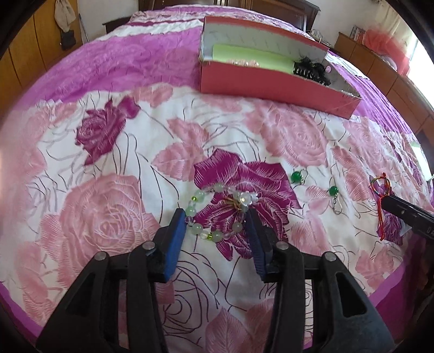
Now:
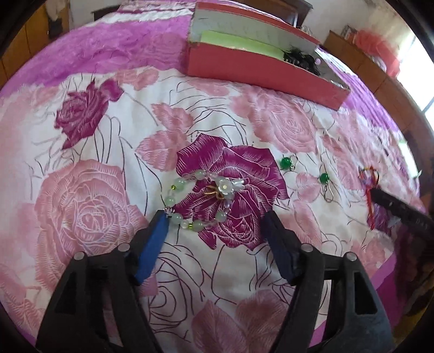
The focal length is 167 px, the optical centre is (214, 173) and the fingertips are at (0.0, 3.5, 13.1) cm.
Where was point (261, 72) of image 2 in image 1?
[271, 86]
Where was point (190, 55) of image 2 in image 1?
[201, 73]
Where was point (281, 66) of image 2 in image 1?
[291, 80]
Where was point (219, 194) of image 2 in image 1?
[237, 206]
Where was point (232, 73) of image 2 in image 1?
[244, 89]
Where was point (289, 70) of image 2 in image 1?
[299, 83]
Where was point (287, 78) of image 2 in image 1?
[298, 91]
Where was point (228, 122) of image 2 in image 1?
[242, 139]
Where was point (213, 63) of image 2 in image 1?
[225, 80]
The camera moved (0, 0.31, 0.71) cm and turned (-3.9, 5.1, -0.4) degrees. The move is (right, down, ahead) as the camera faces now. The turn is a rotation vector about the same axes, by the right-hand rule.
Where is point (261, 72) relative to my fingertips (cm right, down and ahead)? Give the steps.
In image 1: (271, 86)
Lens distortion: too large to triangulate
Estimated depth ≈ 17.0 cm
Right of the camera ≈ 5.7 cm
Down from the camera ≈ -12.3 cm
Offset = (right, down, depth) − fingertips = (5.7, -12.3, 17.0) − (0.0, 3.5, 13.1) = (5.7, -15.8, 3.9) cm
If I closed now, would that point be between the fingertips? no
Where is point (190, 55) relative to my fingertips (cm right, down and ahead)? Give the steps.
In image 1: (201, 73)
Lens distortion: too large to triangulate
Estimated depth ≈ 14.8 cm
Right of the camera ≈ -2.7 cm
Down from the camera ≈ -12.9 cm
Offset = (right, down, depth) − fingertips = (-2.7, -12.9, 14.8) − (0.0, 3.5, 13.1) = (-2.7, -16.4, 1.7) cm
If I closed now, would that point be between the fingertips? no
